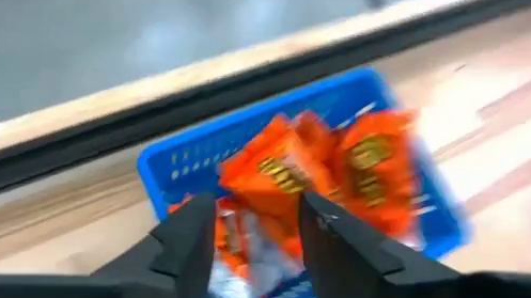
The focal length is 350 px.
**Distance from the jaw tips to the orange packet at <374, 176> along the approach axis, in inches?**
3.2 inches

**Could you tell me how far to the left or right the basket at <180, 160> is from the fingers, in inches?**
Left 1.5 inches

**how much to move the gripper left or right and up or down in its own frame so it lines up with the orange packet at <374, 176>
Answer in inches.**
Right 2.8 inches and down 1.0 inches

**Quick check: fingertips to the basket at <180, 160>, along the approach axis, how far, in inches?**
3.1 inches

